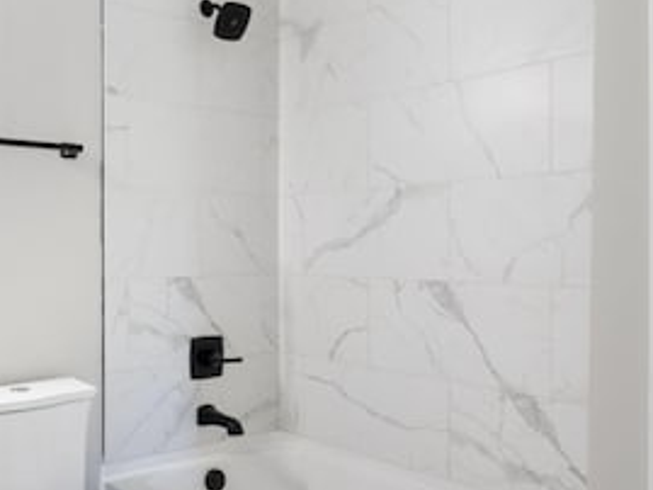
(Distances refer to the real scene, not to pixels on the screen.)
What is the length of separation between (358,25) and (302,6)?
1.05ft

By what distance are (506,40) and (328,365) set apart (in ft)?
4.14

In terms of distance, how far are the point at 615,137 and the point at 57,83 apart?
1.76 m

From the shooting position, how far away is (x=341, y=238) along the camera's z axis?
8.67ft

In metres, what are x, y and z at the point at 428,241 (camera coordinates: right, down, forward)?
(0.31, -0.01, 2.39)

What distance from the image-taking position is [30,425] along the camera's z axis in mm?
1840

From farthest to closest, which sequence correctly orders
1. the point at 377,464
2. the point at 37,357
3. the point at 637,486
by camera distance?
the point at 377,464 > the point at 37,357 > the point at 637,486

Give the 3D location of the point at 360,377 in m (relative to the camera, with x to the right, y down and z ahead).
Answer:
(0.10, 0.48, 2.57)

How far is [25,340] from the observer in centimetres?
203

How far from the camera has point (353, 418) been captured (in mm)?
2587

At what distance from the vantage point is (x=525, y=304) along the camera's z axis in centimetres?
219

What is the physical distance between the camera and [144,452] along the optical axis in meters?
2.36

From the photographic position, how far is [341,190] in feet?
8.69

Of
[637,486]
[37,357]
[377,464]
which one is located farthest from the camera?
[377,464]

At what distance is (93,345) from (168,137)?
81 centimetres

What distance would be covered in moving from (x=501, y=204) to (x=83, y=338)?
1.39 metres

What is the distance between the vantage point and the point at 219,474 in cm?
246

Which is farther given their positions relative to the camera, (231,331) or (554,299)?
(231,331)

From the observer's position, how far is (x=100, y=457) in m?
2.23

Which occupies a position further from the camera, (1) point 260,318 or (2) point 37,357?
(1) point 260,318

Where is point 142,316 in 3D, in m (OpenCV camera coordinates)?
(-0.67, 0.26, 2.37)

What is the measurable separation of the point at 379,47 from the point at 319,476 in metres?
1.58
